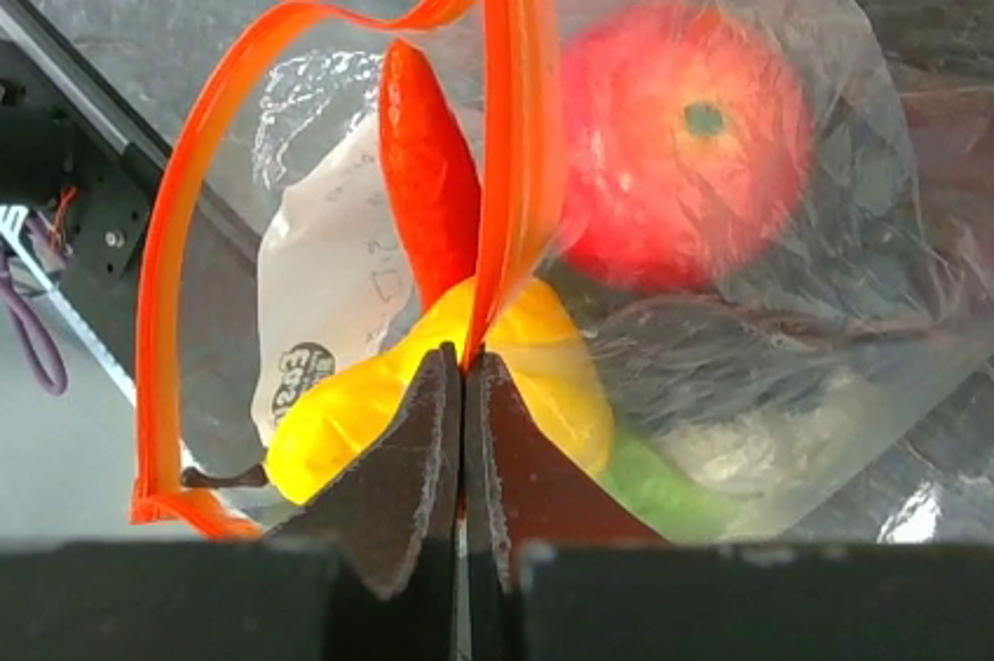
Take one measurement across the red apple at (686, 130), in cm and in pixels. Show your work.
Actual size ~ 7.2 cm
Opposite edges: (685, 3), (689, 288)
Size in pixels = sqrt((689 - 685)**2 + (288 - 3)**2) = 285 px
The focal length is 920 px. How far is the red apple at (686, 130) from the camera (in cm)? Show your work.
Distance from the camera = focal length * actual size / size in pixels = 920 * 7.2 / 285 = 23.2 cm
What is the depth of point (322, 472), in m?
0.22
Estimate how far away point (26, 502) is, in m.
0.63
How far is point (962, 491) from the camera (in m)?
0.33
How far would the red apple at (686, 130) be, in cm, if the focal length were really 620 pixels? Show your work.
Distance from the camera = focal length * actual size / size in pixels = 620 * 7.2 / 285 = 15.7 cm
